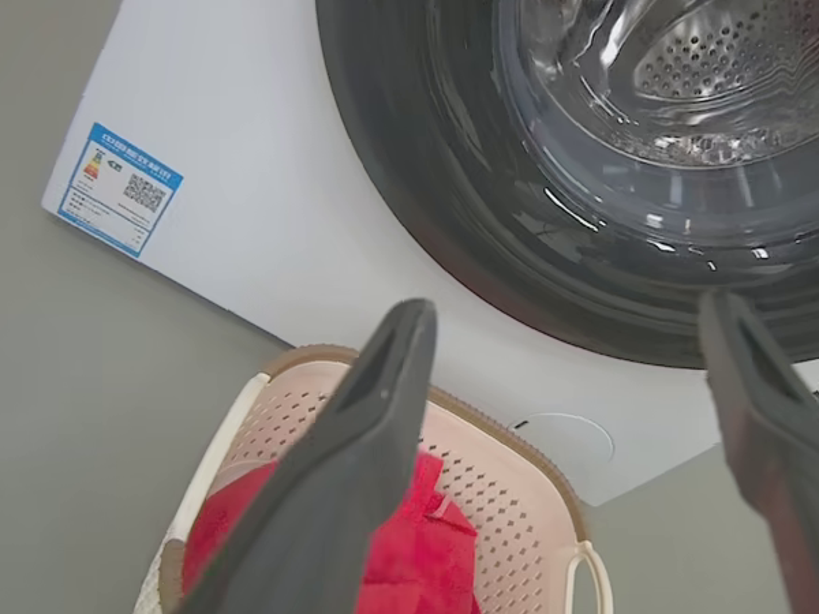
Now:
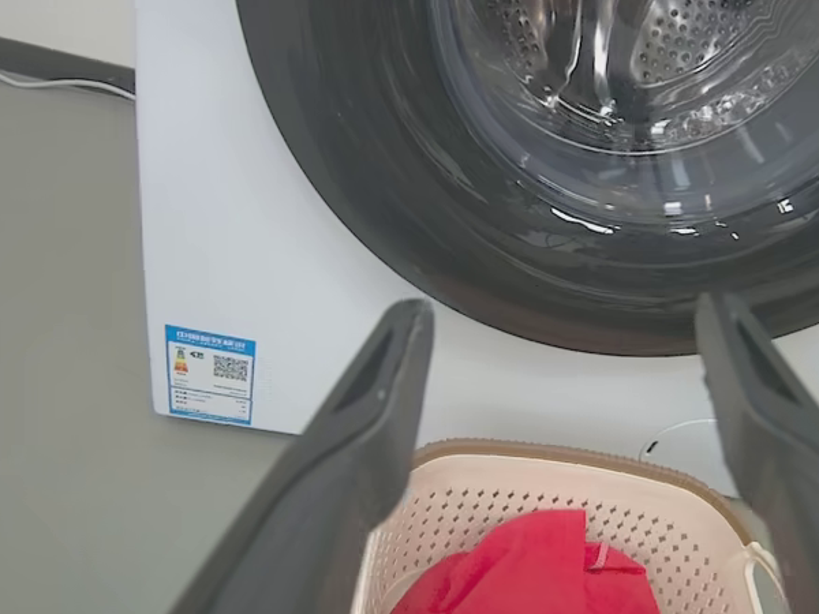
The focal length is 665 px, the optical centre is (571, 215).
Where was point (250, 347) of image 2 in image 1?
[175, 180]
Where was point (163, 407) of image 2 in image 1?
[51, 204]
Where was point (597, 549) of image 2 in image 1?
[440, 499]
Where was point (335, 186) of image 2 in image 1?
[344, 62]
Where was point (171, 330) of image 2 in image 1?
[98, 130]
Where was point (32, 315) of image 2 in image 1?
out of view
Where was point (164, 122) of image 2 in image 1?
out of view
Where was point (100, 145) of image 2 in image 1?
out of view
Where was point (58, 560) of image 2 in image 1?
out of view
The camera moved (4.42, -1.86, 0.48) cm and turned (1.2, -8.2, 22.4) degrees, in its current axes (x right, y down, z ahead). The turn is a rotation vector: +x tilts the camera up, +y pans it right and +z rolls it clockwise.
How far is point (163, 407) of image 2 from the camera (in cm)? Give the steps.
Same point in image 1: (51, 204)
Lens distortion: too large to triangulate
Depth: about 55.6 cm
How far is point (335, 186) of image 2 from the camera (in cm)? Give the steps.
Same point in image 1: (344, 62)
Lens distortion: small
With the camera's turn undone = (344, 62) rotated by (-1.2, 8.2, -22.4) degrees = (408, 158)
Disparity in x = 408 - 335 = 73 px
Pixels from centre = 408 - 571 = -163 px
Depth = (focal length * move right - pixels from centre * move ahead) / disparity = (665 * 4.42 - (-163) * 0.48) / 73 = (2939.3 - (-78.24)) / 73 = 3017.54 / 73 = 41.3 cm
